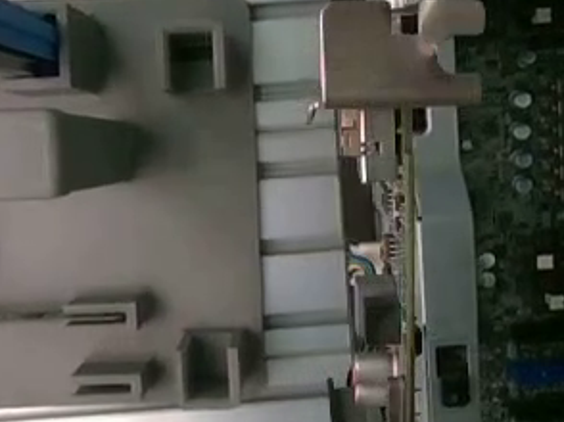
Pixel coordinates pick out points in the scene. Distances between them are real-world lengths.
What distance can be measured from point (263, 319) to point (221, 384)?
45 mm

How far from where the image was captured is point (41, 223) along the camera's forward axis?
394 millimetres

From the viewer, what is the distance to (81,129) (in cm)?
28.7

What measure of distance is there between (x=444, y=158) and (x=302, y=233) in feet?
0.55

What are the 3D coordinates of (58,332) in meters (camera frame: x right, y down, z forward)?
(-0.116, 0.064, 0.398)

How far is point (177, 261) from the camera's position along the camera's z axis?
15.50 inches

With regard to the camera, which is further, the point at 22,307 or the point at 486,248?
the point at 22,307

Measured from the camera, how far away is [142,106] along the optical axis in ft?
1.27

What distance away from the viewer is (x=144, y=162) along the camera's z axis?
38.9cm

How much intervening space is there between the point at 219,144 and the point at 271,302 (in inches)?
3.40

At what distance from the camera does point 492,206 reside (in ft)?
1.22

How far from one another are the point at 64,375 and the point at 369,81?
0.32 metres

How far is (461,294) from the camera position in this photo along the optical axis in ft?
0.74

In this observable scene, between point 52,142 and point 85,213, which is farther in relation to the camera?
point 85,213

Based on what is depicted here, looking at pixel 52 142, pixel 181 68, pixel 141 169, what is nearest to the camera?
pixel 52 142

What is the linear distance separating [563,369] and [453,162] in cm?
19.1

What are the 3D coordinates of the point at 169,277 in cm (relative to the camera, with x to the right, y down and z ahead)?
(-5.8, 3.5, 39.4)

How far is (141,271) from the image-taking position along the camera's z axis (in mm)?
394

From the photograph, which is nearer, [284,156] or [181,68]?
[181,68]

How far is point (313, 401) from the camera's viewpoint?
1.323 feet

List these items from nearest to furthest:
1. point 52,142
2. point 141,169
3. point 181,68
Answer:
1. point 52,142
2. point 181,68
3. point 141,169

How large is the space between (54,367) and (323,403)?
14.3 cm

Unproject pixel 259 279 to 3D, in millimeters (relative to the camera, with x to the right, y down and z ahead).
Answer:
(-11, 36, 394)
